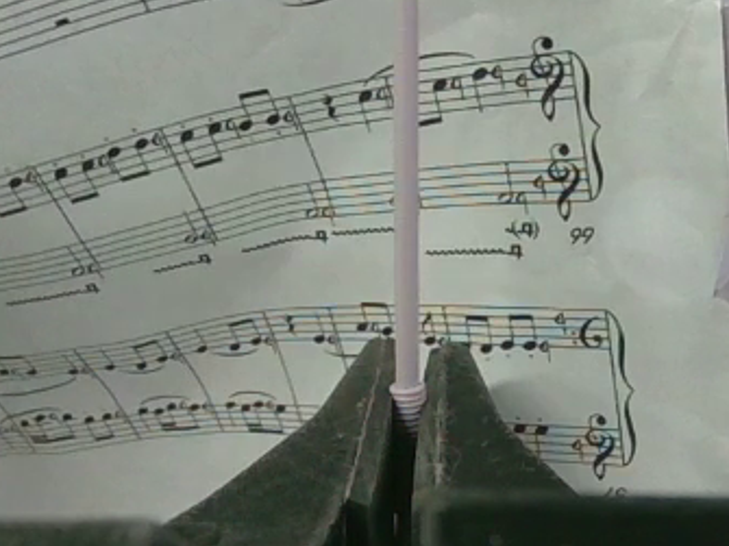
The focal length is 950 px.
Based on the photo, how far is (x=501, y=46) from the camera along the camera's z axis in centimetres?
15.6

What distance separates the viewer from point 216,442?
223 mm

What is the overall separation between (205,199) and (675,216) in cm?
8.9

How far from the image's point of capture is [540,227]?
172mm

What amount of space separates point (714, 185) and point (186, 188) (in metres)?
0.099

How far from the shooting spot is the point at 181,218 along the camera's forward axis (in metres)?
0.190

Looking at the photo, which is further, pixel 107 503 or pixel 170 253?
pixel 107 503

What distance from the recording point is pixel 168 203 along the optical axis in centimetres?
18.8

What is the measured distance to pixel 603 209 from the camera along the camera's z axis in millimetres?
169

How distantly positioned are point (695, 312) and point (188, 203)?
10.0cm

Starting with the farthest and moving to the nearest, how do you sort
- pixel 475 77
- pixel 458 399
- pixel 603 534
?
pixel 475 77
pixel 458 399
pixel 603 534

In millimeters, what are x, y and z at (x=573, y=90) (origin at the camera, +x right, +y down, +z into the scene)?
(36, -31, 158)

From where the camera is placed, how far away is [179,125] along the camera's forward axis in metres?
0.177

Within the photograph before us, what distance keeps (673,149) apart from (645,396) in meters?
0.052

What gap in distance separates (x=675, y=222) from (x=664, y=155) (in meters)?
0.014

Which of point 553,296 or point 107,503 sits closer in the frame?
point 553,296

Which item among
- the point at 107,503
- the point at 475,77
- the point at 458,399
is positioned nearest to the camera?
the point at 458,399

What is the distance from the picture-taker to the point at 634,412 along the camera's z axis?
186mm

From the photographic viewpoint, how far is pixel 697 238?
6.68 inches

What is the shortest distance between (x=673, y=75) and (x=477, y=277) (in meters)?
0.052

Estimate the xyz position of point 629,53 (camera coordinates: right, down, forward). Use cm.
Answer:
(4.5, -3.7, 15.4)

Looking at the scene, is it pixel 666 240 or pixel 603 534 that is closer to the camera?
pixel 603 534

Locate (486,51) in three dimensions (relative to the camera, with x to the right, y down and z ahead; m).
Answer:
(0.021, -0.037, 0.157)
